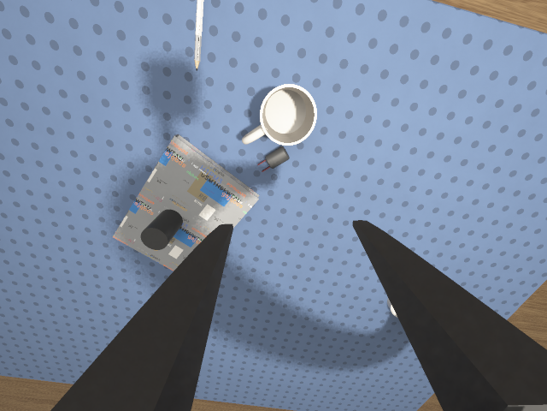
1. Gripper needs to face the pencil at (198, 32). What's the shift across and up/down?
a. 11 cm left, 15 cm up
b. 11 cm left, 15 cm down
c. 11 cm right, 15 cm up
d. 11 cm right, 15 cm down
a
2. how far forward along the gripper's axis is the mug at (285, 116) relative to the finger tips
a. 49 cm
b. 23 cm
b
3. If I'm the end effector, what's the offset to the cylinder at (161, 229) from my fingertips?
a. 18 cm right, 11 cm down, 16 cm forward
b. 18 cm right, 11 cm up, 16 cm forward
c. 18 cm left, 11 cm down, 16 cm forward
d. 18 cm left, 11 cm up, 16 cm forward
c
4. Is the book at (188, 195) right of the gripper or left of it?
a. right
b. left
b
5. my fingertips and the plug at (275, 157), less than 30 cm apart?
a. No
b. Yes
b
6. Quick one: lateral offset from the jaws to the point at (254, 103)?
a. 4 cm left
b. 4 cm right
a
